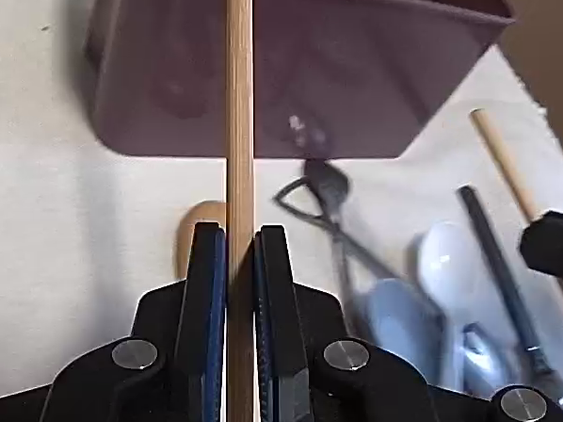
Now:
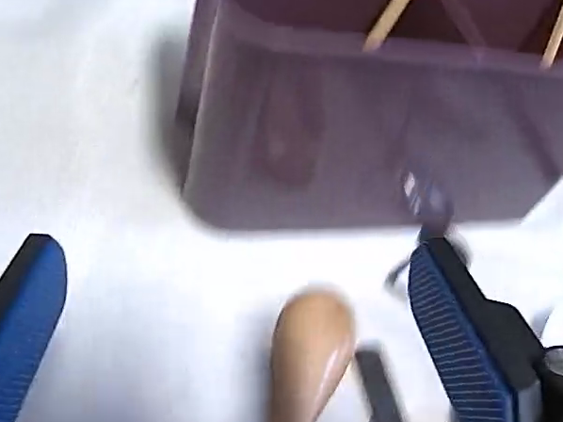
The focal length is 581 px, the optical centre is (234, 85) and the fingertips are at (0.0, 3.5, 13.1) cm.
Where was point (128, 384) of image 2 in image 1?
[44, 285]
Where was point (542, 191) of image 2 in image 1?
[415, 131]
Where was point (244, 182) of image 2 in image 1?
[144, 112]
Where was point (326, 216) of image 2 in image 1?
[218, 145]
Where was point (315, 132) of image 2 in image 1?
[208, 72]
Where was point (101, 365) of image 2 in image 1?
[18, 270]
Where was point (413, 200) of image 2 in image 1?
[298, 135]
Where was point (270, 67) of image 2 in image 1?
[169, 9]
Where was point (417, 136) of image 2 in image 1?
[300, 81]
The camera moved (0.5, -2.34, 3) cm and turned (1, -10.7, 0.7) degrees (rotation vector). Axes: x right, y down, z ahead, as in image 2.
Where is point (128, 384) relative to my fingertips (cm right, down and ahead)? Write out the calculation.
In image 1: (44, 285)
Lens distortion: too large to triangulate
Estimated depth ≈ 17.1 cm
Right of the camera ≈ -3.5 cm
Down from the camera ≈ 9.8 cm
Offset = (right, down, depth) - fingertips = (-3.5, 9.8, 17.1) - (0.0, 3.5, 13.1) = (-3.5, 6.3, 4.0) cm
Would closing now pinch that exact spot? no
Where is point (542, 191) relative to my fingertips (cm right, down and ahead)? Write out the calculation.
In image 1: (415, 131)
Lens distortion: too large to triangulate
Estimated depth ≈ 23.9 cm
Right of the camera ≈ 14.3 cm
Down from the camera ≈ 4.9 cm
Offset = (right, down, depth) - fingertips = (14.3, 4.9, 23.9) - (0.0, 3.5, 13.1) = (14.3, 1.4, 10.8) cm
Would closing now pinch that exact spot? no
